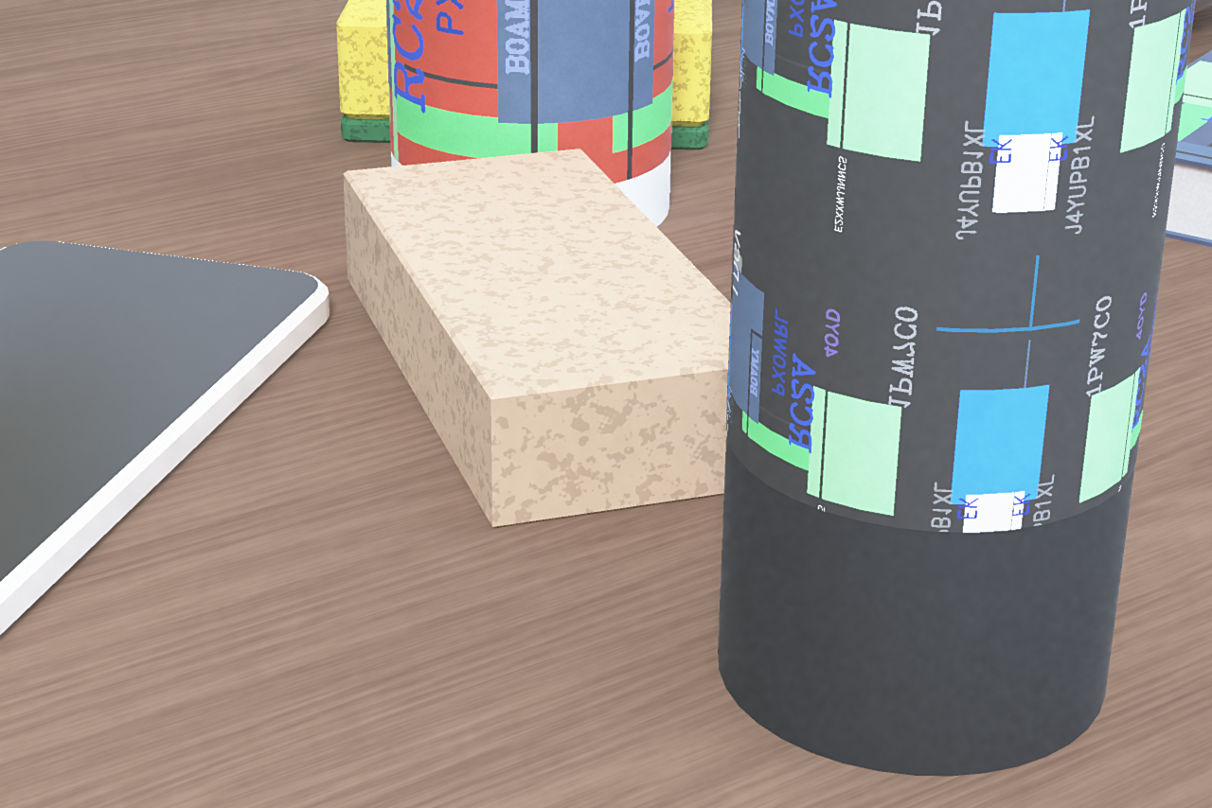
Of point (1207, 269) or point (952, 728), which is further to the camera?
point (1207, 269)

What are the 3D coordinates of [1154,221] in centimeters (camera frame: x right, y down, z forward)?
(7.3, -2.4, 29.2)

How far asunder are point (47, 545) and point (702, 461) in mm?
113

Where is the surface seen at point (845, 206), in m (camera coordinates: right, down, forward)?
(0.031, -0.026, 0.283)

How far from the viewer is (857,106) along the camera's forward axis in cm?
27.7

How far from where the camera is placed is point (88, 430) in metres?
0.394

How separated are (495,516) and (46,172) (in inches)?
8.59

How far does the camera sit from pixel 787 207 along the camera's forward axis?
290 millimetres

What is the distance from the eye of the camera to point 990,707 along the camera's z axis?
310 millimetres

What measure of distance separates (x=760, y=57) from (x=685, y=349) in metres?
0.104

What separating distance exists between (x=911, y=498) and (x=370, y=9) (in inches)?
12.00

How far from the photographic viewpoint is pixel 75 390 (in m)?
0.410

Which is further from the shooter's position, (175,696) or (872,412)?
(175,696)

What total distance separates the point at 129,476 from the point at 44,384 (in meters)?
0.042

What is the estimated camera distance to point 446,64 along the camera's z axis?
483mm

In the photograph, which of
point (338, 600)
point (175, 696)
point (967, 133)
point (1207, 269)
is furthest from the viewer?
point (1207, 269)

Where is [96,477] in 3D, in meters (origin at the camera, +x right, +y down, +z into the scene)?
(-0.088, 0.013, 0.378)

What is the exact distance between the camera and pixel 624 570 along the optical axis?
36.7 cm

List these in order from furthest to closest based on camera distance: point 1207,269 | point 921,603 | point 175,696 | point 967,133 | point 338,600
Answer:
point 1207,269 > point 338,600 > point 175,696 > point 921,603 > point 967,133

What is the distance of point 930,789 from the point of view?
311 millimetres

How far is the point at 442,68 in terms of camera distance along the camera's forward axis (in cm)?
48.4

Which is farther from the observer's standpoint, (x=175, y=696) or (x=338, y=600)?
(x=338, y=600)
